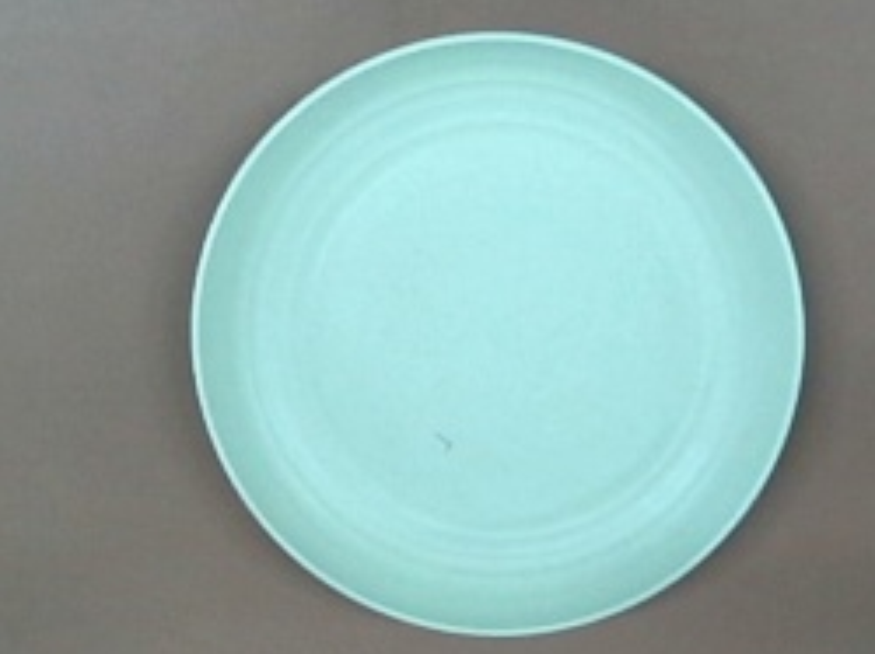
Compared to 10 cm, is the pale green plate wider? Yes
